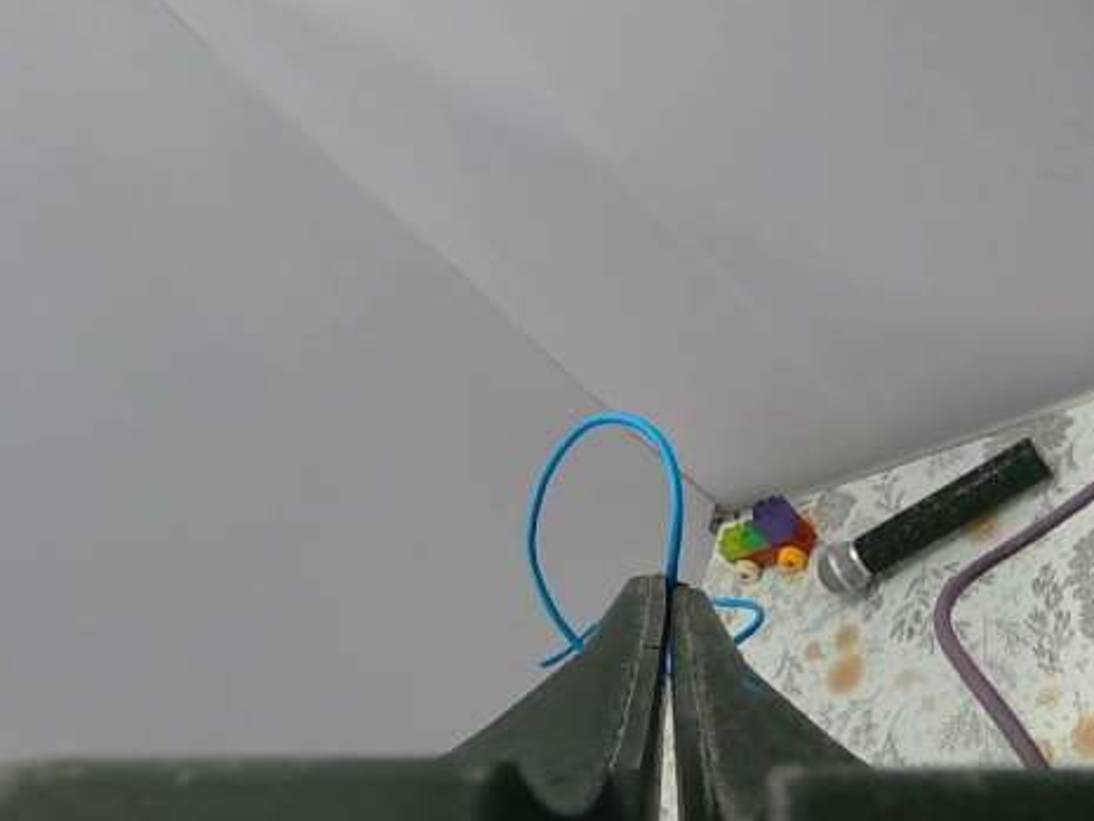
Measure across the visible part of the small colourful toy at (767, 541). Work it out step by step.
Real span ≈ 7.2 cm
Opposite edges: (750, 520), (793, 573)
Apparent span = √((793 − 750)² + (573 − 520)²) = 68 px
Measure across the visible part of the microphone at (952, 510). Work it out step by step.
Real span ≈ 22.9 cm
Opposite edges: (821, 582), (1044, 460)
Apparent span = √((1044 − 821)² + (582 − 460)²) = 254 px
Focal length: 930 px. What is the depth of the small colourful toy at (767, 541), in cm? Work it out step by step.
Distance = focal length × real span / apparent span = 930 × 7.2 / 68 = 98.5 cm
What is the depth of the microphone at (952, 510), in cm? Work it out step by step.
Distance = focal length × real span / apparent span = 930 × 22.9 / 254 = 83.8 cm
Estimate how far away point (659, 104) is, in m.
0.779
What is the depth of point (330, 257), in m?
0.879
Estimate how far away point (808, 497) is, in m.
1.046
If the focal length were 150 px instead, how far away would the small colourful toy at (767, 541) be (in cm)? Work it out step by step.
Distance = focal length × real span / apparent span = 150 × 7.2 / 68 = 15.9 cm
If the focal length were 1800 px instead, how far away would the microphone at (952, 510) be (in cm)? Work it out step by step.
Distance = focal length × real span / apparent span = 1800 × 22.9 / 254 = 162.3 cm
